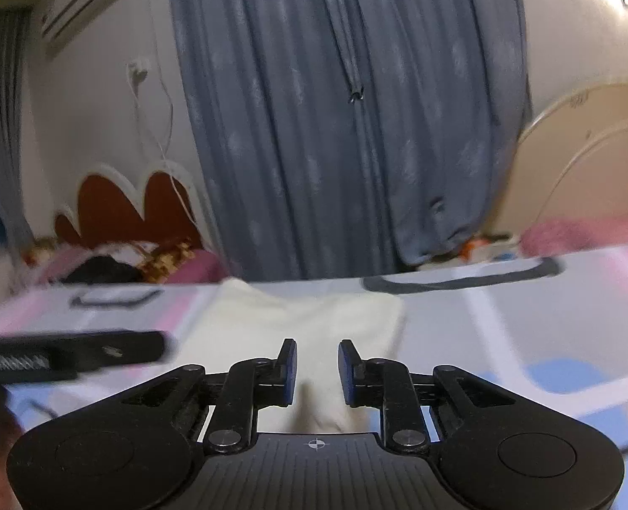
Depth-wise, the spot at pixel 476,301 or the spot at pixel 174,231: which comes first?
The spot at pixel 476,301 is nearer.

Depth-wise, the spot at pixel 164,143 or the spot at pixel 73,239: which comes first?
The spot at pixel 164,143 is nearer.

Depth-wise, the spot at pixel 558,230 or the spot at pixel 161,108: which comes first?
The spot at pixel 558,230 is nearer.

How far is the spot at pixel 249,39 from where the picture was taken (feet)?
3.2ft or so.

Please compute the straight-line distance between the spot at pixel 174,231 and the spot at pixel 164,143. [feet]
Around 1.4ft.

